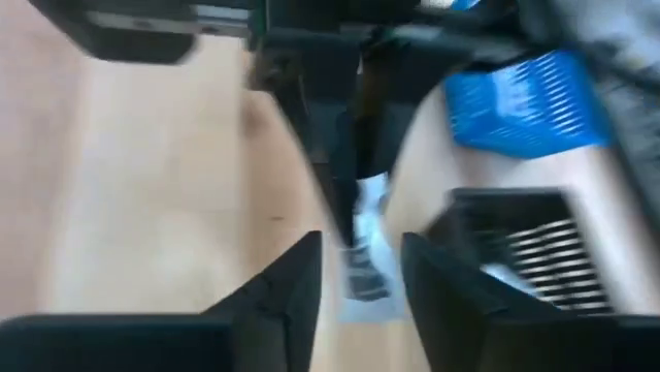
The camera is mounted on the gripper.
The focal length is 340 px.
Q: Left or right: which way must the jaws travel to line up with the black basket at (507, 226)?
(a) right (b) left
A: (a)
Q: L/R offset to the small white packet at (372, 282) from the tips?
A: right by 0.6 centimetres
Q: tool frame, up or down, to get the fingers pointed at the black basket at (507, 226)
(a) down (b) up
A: (a)
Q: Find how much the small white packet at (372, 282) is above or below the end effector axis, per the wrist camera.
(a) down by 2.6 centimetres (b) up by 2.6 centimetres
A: (a)
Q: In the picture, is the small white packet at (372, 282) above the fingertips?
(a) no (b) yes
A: (a)
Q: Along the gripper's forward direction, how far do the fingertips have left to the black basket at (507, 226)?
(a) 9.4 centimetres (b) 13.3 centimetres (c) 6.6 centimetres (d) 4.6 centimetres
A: (b)
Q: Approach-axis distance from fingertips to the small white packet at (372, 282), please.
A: 1.4 centimetres
